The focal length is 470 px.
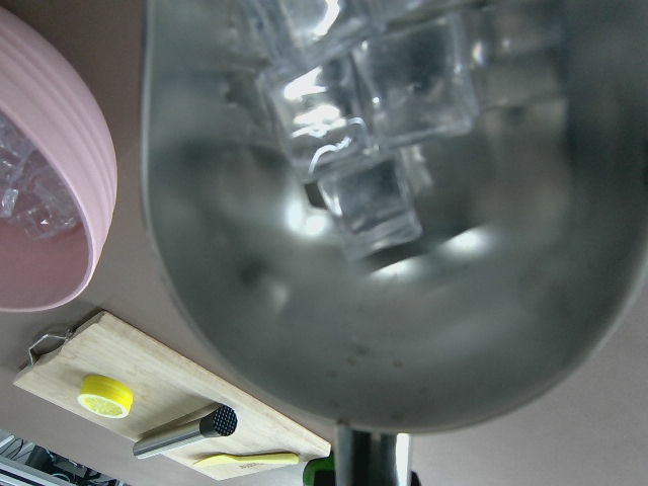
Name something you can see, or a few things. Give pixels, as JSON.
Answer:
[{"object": "scoop", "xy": [304, 335]}]

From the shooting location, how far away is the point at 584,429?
0.482m

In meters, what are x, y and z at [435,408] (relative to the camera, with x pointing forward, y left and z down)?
(0.214, -0.051, 0.076)

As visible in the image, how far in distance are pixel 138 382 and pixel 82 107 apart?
37.6cm

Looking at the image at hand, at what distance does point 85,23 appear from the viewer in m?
0.259

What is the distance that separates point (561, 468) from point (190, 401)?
17.36 inches

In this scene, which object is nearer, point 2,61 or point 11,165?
point 2,61

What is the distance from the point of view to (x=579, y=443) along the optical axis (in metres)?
0.504

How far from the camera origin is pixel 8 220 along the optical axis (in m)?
0.320

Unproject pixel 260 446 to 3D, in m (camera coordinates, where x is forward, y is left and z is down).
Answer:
(0.595, 0.082, 0.260)

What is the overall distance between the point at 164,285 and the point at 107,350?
0.135 meters

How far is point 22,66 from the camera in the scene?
20.2 cm

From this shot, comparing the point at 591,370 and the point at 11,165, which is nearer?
the point at 11,165

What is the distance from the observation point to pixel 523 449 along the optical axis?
530 millimetres

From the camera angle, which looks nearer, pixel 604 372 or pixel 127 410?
pixel 604 372

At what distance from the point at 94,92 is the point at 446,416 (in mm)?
275

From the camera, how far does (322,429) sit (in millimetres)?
573

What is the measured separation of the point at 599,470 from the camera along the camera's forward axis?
540mm
